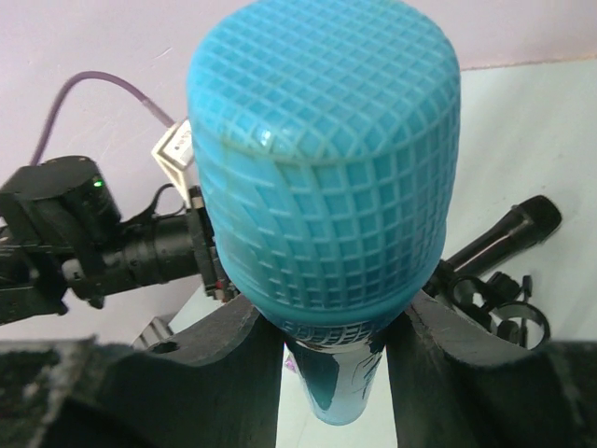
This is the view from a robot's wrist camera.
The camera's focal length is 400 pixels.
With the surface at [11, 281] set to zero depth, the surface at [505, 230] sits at 85 mm.
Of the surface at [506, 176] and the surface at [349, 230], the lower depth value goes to the surface at [349, 230].
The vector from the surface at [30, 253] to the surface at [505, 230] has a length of 449 mm.
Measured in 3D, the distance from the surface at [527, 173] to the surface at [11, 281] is 561 mm.
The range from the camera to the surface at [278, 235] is 66 mm.
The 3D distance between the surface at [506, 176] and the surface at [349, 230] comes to 532 mm.
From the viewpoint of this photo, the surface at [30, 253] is 338 mm away.
